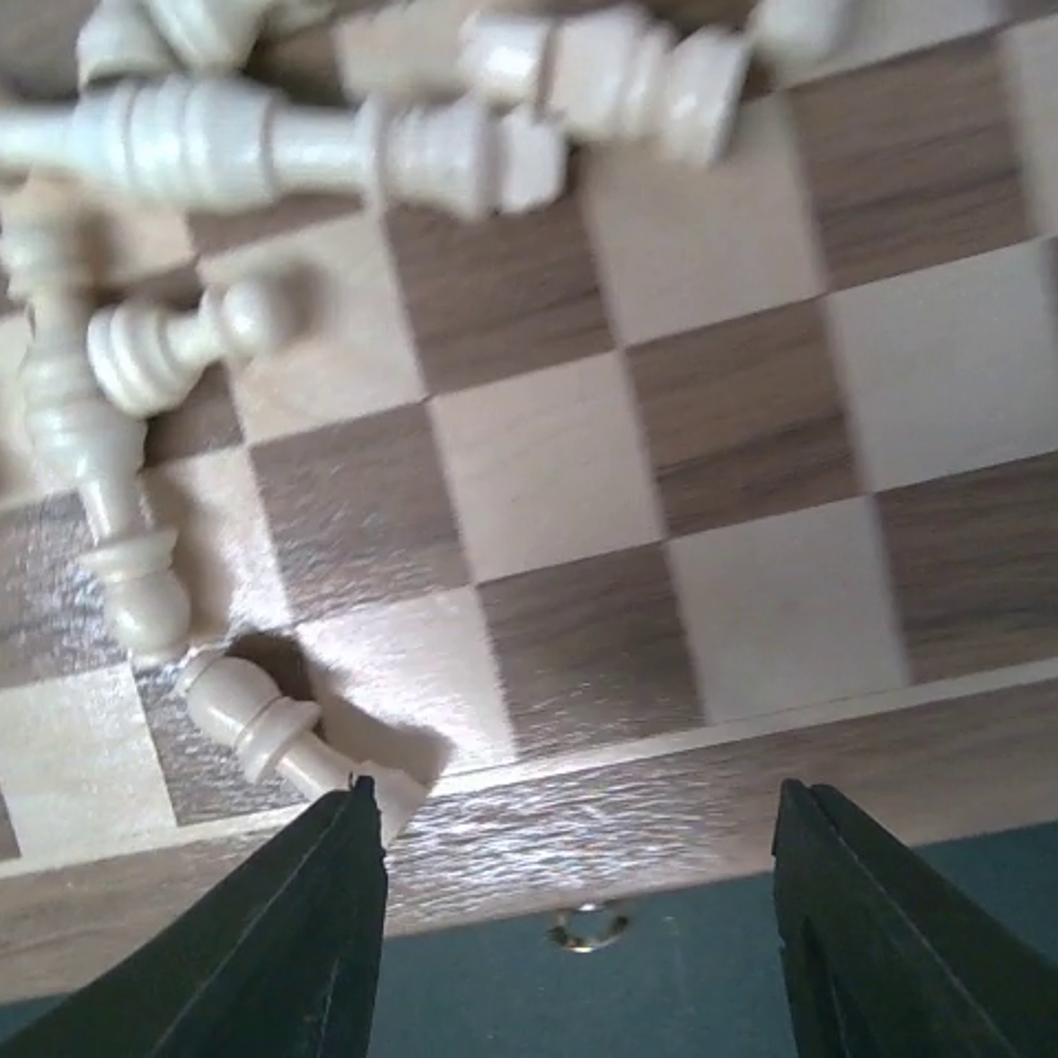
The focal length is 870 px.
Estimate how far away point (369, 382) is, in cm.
13.4
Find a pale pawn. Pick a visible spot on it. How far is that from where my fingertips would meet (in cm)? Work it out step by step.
Where the fingertips would meet: pixel (580, 831), depth ≈ 9.6 cm
Pale pawn: pixel (150, 351), depth ≈ 12.3 cm
Forward = object depth − fingertip depth = 12.3 − 9.6 = 2.7 cm
Right of the fingertips ≈ -6.1 cm
Down from the fingertips ≈ -5.9 cm
Straight-line distance = √(forward² + right² + down²) = √(2.7² + (-6.1)² + (-5.9)²) = 8.9 cm
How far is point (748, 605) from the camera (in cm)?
13.1
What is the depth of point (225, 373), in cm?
13.6
